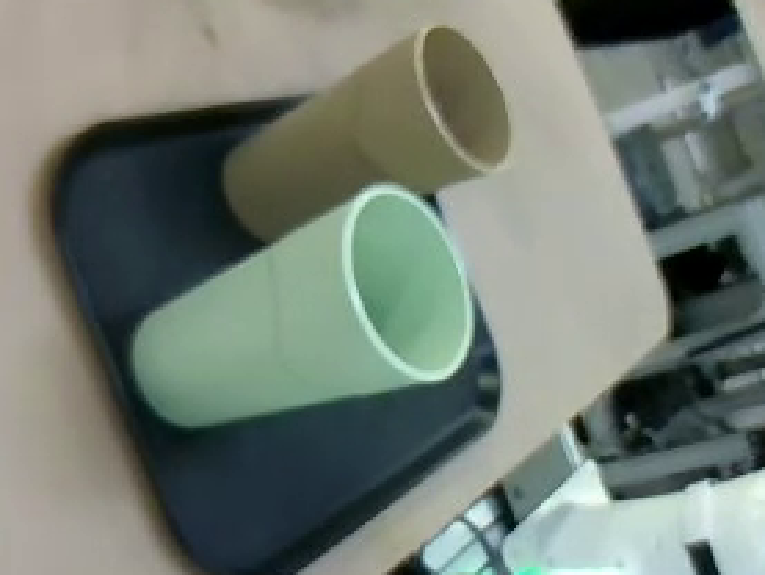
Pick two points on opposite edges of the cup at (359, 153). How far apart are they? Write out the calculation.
Physical span ≈ 16.9 cm
Opposite edges: (241, 220), (495, 79)
Apparent span = √((495 - 241)² + (220 - 79)²) = 291 px
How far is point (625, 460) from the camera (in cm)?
251.2
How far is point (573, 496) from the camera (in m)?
1.09
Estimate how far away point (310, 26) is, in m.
0.70
